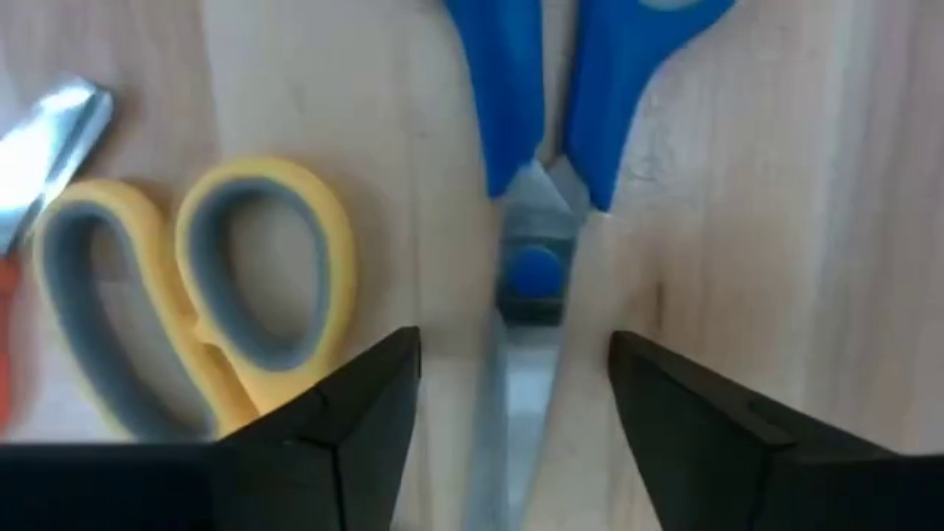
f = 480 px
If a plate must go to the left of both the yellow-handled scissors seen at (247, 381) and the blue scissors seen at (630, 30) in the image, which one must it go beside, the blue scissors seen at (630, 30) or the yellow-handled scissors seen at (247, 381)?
the yellow-handled scissors
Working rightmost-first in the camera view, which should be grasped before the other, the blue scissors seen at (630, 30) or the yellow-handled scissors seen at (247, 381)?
the blue scissors
